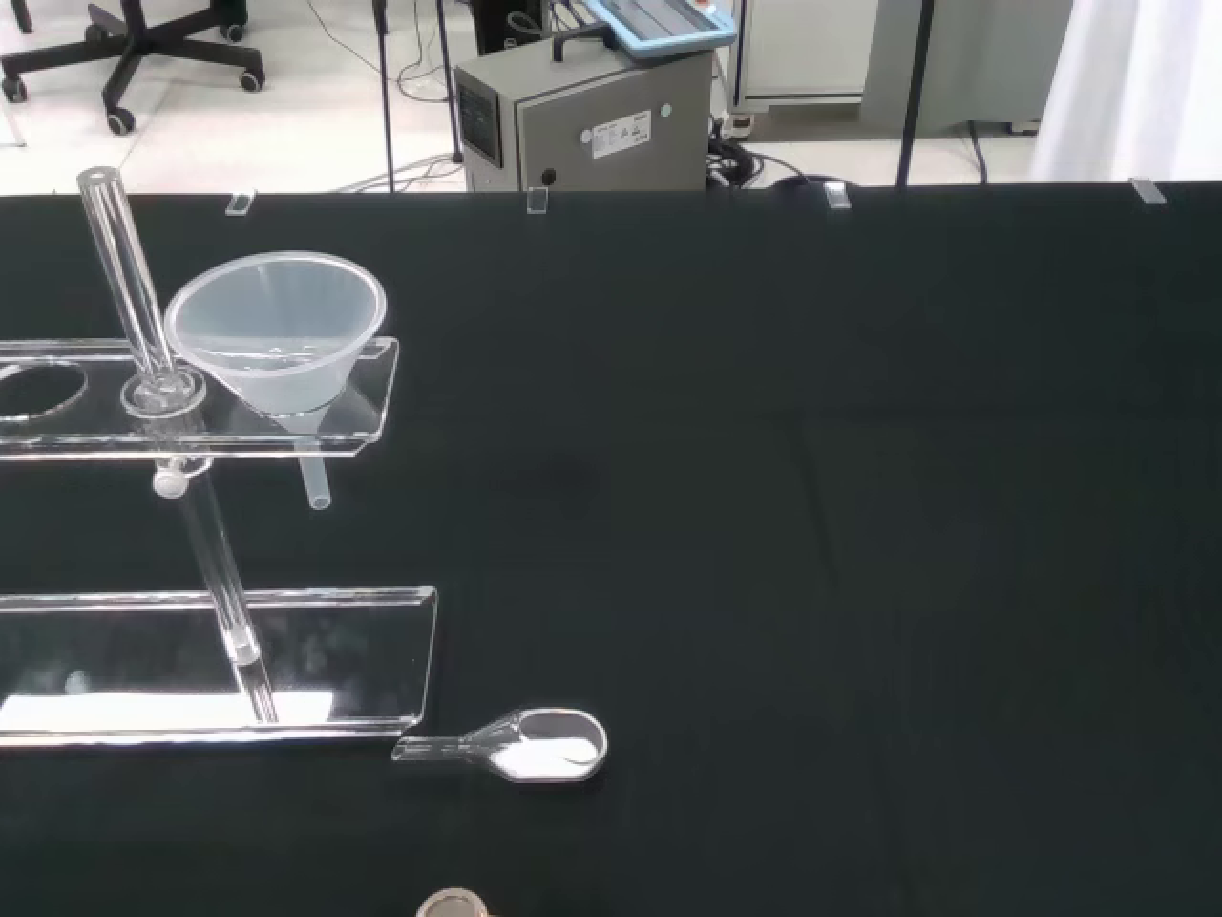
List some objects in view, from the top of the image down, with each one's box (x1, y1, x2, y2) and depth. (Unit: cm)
black office chair: [0, 0, 265, 136]; 253.9 cm
white curtain: [1031, 0, 1222, 181]; 144.3 cm
gray metal box: [456, 40, 712, 191]; 169.1 cm
small round object: [0, 78, 29, 103]; 252.6 cm
small round object: [107, 109, 136, 136]; 242.4 cm
clear glass tube: [78, 166, 174, 382]; 45.4 cm
clear acrylic rack: [0, 168, 439, 747]; 63.2 cm
clear plastic funnel: [164, 252, 386, 415]; 51.9 cm
small round object: [153, 466, 189, 501]; 51.6 cm
clear glass tube: [181, 472, 277, 722]; 57.4 cm

